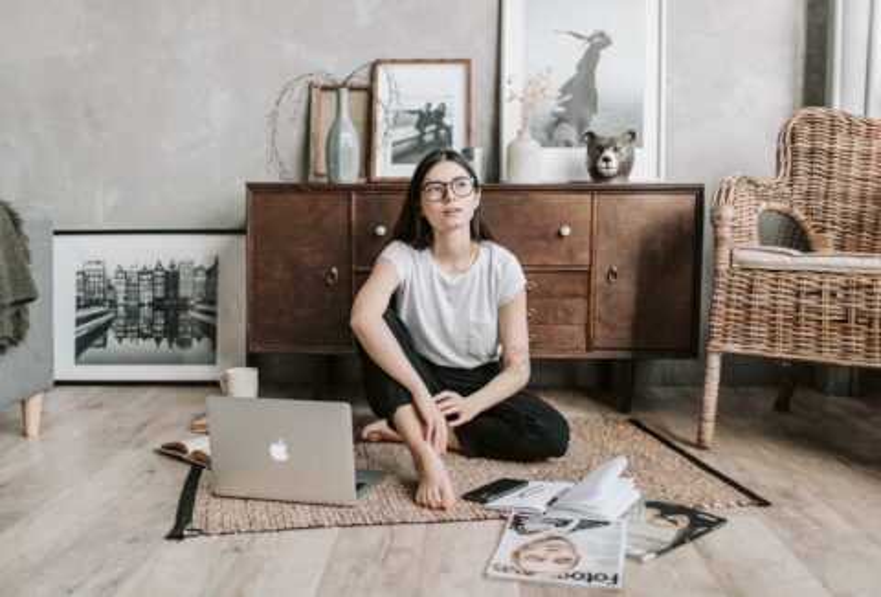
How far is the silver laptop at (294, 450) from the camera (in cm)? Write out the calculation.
Endpoints: (210, 467), (383, 475)
True size ≈ 34.3 cm
Apparent size = √((383 - 210)² + (475 - 467)²) = 173 px
Focal length ≈ 860 px
Depth = focal length · true size / apparent size = 860 · 34.3 / 173 = 170.5 cm
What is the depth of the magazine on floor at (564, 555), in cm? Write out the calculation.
Endpoints: (496, 544), (624, 556)
True size ≈ 21.9 cm
Apparent size = √((624 - 496)² + (556 - 544)²) = 129 px
Depth = focal length · true size / apparent size = 860 · 21.9 / 129 = 146.0 cm
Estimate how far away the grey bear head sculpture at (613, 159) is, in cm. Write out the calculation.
Endpoints: (624, 131), (624, 182)
True size ≈ 16.6 cm
Apparent size = 182 - 131 = 51 px
Depth = focal length · true size / apparent size = 860 · 16.6 / 51 = 279.9 cm
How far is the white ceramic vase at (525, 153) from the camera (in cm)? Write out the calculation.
Endpoints: (524, 129), (522, 183)
True size ≈ 17.8 cm
Apparent size = √((524 - 522)² + (183 - 129)²) = 54 px
Depth = focal length · true size / apparent size = 860 · 17.8 / 54 = 283.5 cm
